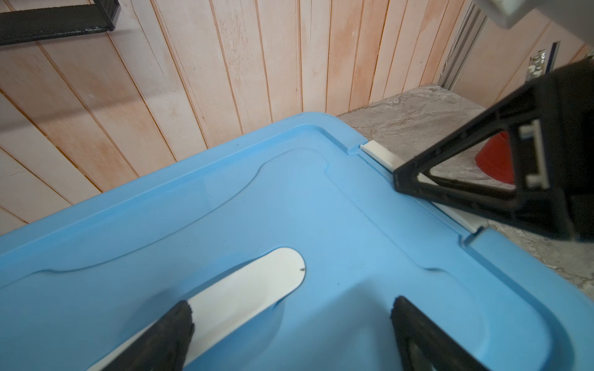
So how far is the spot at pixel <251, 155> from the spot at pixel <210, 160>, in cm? They're about 3.3cm apart.
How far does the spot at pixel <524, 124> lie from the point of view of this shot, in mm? 93mm, roughly.
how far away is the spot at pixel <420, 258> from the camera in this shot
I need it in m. That's 0.115m.
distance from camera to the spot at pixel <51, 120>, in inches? Approximately 11.7in.
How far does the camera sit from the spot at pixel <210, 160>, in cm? Looks like 17.0cm.
